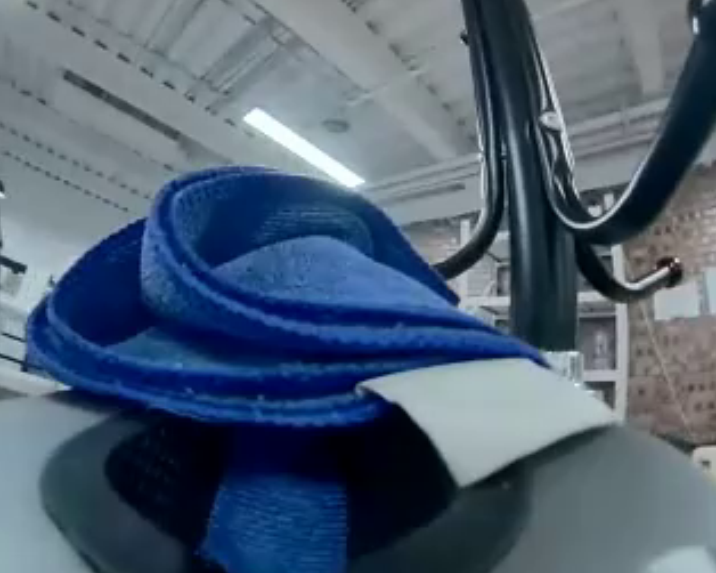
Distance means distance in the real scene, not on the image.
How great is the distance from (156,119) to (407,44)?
2416 millimetres

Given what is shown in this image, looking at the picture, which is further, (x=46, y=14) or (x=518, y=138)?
(x=46, y=14)

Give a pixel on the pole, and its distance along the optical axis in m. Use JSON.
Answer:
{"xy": [516, 151], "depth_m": 0.183}

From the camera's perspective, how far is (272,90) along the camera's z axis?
2.44 m

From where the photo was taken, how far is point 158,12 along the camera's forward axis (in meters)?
1.63

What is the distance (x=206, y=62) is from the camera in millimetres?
2146

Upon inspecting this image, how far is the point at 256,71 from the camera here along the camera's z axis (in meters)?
2.24

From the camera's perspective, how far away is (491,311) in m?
2.51

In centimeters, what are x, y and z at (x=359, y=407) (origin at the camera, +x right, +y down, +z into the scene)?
(0.1, 2.6, 7.5)

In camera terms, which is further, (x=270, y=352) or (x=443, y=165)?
(x=443, y=165)

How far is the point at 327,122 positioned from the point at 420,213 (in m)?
1.47

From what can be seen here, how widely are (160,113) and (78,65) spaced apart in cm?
85.2

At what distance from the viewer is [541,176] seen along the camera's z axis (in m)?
0.18

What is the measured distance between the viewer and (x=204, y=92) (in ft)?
8.25

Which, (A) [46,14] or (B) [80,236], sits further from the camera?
(B) [80,236]

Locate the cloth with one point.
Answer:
(254, 313)

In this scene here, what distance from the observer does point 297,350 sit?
77mm

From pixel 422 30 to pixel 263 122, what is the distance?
1.21 meters

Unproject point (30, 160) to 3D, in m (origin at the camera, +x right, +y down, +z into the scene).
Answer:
(-5.325, -1.727, 3.851)
